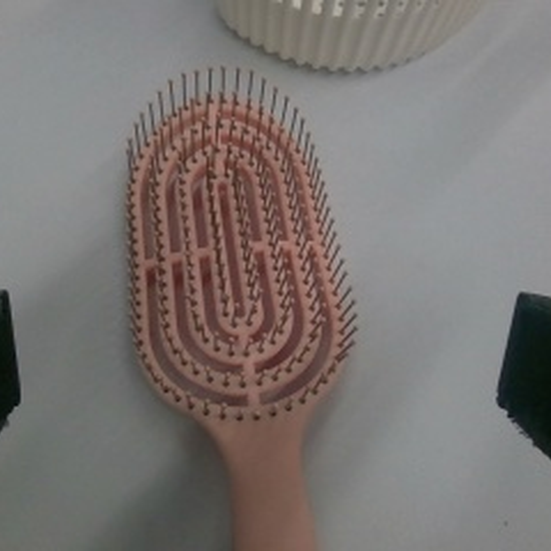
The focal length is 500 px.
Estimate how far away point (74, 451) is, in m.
0.162
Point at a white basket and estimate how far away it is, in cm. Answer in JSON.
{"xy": [347, 35], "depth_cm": 19.5}
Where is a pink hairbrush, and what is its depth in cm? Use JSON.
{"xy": [239, 290], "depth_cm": 17.3}
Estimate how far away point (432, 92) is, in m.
0.215
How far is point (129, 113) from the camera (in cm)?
21.5
